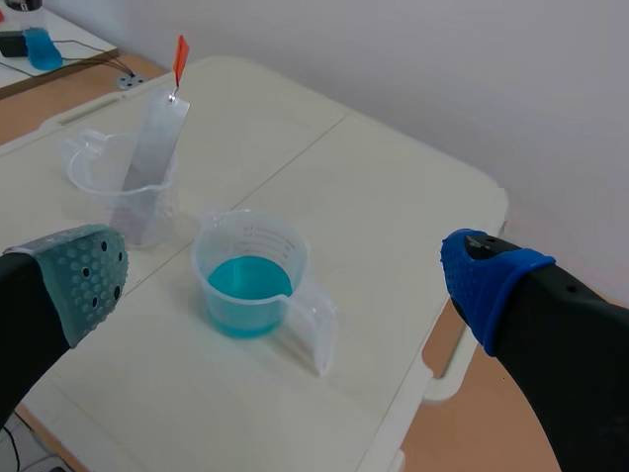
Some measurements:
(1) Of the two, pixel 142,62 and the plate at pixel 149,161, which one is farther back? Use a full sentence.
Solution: Comparing the plate at pixel 149,161 and pixel 142,62, the more distant object is pixel 142,62.
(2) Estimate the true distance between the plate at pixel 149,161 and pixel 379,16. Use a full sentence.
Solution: The distance separating the plate at pixel 149,161 and pixel 379,16 is roughly 48.5 centimeters.
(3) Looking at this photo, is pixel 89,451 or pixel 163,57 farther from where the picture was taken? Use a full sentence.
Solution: Ranking pixel 89,451 and pixel 163,57 by depth, the farther comes out as pixel 163,57.
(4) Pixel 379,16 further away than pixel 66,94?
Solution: No
